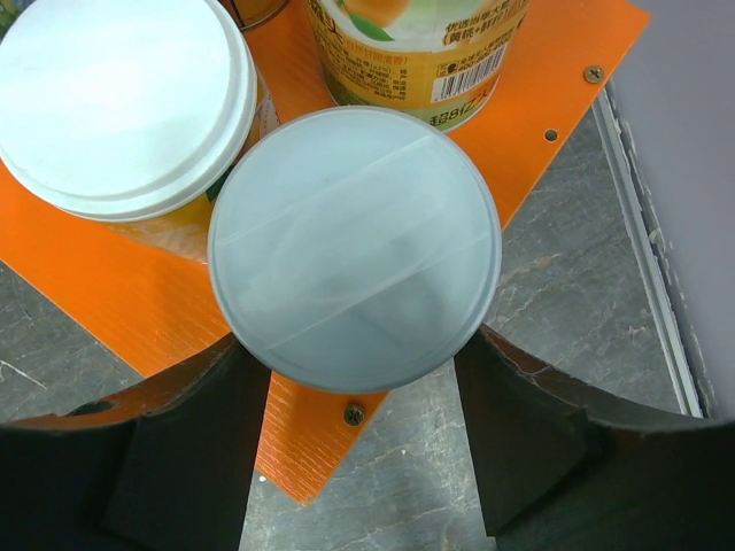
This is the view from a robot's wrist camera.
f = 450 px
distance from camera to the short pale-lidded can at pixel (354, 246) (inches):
4.0
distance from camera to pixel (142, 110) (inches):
4.1
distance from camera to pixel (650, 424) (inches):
2.5
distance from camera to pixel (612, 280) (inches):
20.1
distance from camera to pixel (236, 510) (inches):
4.3
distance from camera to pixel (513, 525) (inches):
3.6
